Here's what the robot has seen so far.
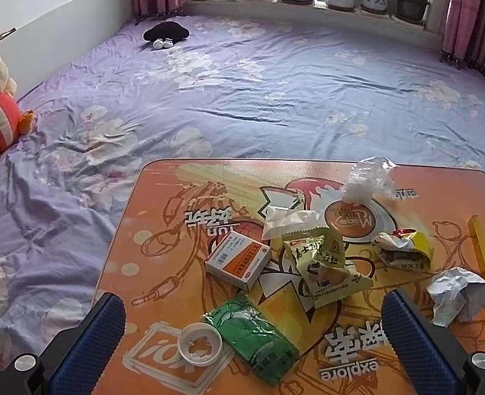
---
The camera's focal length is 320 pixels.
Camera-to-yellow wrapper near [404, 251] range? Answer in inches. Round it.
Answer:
12
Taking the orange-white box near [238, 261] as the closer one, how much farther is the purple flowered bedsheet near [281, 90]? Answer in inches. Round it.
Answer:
31
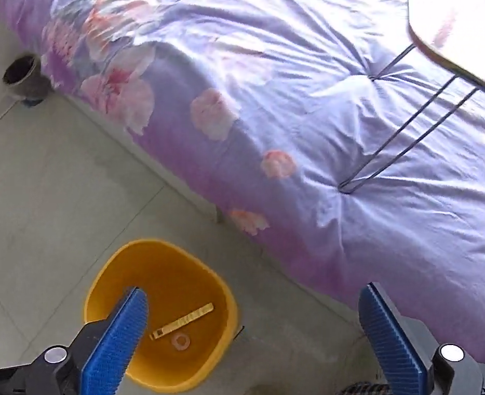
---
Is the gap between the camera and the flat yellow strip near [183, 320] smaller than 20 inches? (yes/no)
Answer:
no
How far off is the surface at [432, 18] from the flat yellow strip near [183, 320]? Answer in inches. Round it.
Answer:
25
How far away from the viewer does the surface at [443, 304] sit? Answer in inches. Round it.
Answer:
14
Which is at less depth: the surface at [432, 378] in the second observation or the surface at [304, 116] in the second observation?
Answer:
surface at [432, 378] in the second observation
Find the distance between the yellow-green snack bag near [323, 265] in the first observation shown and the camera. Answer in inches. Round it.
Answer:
11
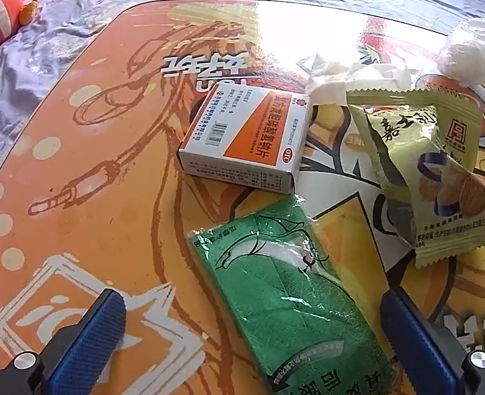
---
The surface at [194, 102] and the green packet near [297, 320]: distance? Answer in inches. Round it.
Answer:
5
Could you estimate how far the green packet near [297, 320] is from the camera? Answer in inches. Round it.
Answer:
4
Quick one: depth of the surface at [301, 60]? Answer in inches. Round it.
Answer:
8
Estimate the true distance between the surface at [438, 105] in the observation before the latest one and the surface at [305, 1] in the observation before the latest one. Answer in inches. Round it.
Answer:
14
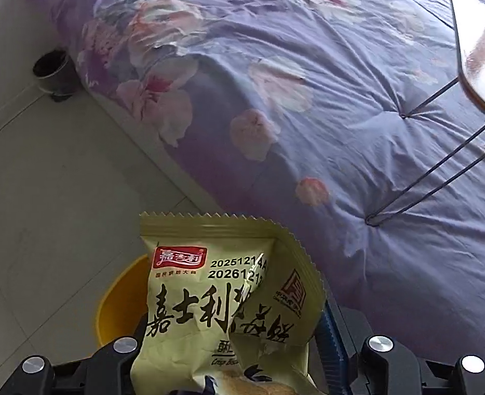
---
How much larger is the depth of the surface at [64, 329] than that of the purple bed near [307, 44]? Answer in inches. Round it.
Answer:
7
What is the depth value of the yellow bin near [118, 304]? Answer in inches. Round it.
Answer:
19
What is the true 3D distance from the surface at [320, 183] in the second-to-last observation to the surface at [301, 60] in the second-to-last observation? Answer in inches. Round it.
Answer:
4
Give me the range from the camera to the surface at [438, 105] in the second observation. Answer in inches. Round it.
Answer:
20
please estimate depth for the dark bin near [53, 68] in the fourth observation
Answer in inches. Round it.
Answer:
40
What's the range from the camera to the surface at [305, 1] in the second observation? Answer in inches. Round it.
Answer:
24
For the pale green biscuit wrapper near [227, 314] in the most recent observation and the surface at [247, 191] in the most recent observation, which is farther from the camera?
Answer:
surface at [247, 191] in the most recent observation
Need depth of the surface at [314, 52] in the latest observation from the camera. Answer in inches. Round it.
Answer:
22
